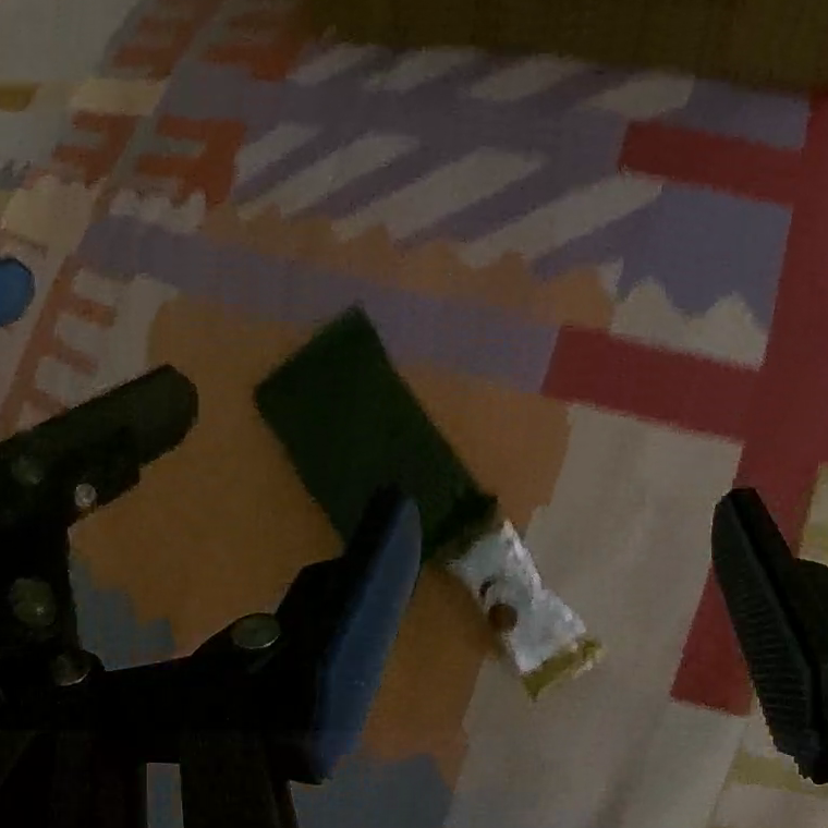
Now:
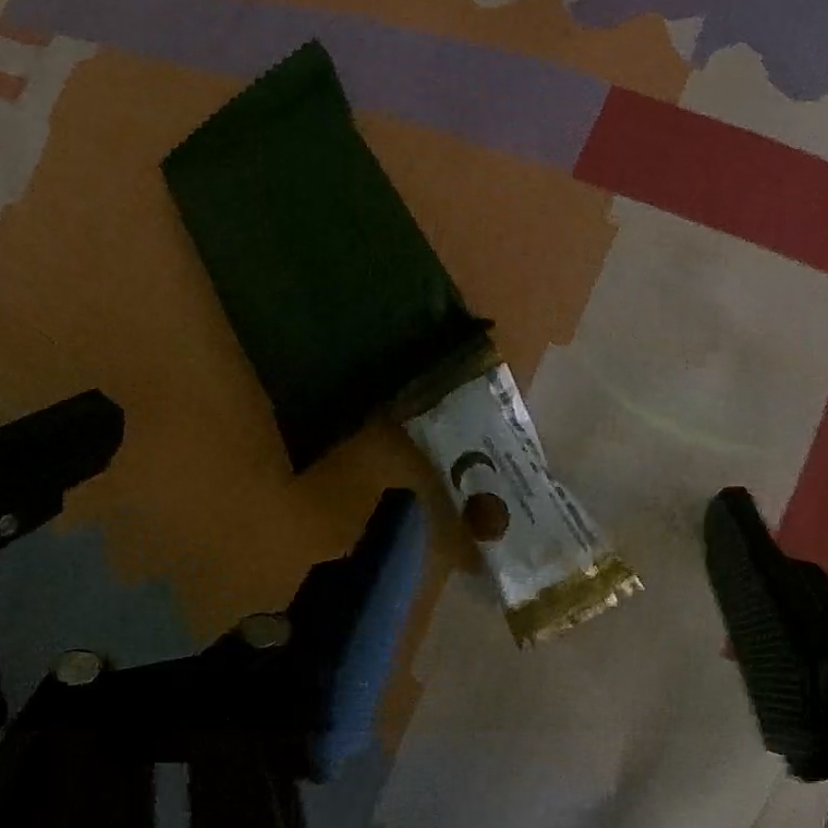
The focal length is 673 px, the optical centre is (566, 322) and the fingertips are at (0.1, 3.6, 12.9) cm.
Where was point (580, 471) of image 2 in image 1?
[560, 590]
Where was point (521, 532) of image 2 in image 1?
[526, 624]
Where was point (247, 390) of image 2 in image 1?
[336, 549]
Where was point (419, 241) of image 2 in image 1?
[442, 443]
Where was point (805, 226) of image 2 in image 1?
[699, 407]
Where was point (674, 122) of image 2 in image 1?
[606, 346]
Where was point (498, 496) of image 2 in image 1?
[509, 603]
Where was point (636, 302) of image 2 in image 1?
[588, 475]
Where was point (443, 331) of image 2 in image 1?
[465, 506]
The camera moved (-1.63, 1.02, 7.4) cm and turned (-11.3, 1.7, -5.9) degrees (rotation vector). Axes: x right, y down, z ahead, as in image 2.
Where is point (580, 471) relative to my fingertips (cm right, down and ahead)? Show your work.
Same point in image 1: (560, 590)
Lens distortion: small
With the camera's turn undone = (560, 590) rotated by (11.3, -1.7, 5.9) degrees = (521, 443)
Disparity in x = 521 - 580 = -59 px
Pixels from centre = 521 - 566 = -45 px
Depth = (focal length · move right - pixels from centre · move ahead) / disparity = (673 · (-1.63) - (-45) · 7.4) / (-59) = (-1096.99 - (-333)) / (-59) = -763.99 / (-59) = 12.9 cm
Right of the camera = (x - centre x) · depth / focal length = (580 - 566) · 12.9 / 673 = 0.3 cm
Down from the camera = (y - centre y) · depth / focal length = (471 - 322) · 12.9 / 673 = 2.9 cm
From the fingertips = (right, down, depth) - fingertips = (0.3, 2.9, 12.9) - (0.1, 3.6, 12.9) = (0.2, -0.7, 0.0) cm
Between the fingers? yes
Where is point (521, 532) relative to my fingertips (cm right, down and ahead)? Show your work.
Same point in image 1: (526, 624)
Lens distortion: too large to triangulate
Depth by eye ≈ 12.1 cm
Right of the camera = (x - centre x) · depth / focal length = (521 - 566) · 12.1 / 673 = -0.8 cm
Down from the camera = (y - centre y) · depth / focal length = (532 - 322) · 12.1 / 673 = 3.8 cm
From the fingertips = (right, down, depth) - fingertips = (-0.8, 3.8, 12.1) - (0.1, 3.6, 12.9) = (-0.9, 0.2, -0.8) cm
Between the fingers? yes
